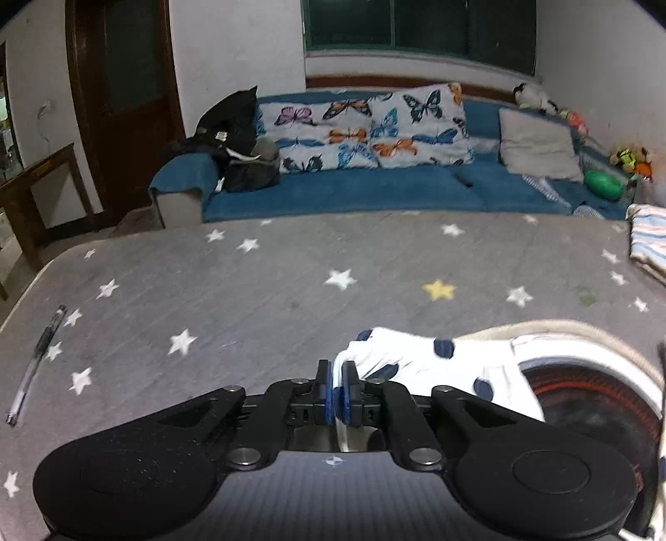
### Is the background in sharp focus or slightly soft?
Slightly soft

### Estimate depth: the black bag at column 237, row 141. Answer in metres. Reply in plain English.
Measured from the camera, the black bag at column 237, row 141 is 1.228 meters away.

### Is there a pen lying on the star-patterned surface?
Yes, on the left side

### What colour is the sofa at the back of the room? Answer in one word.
Blue

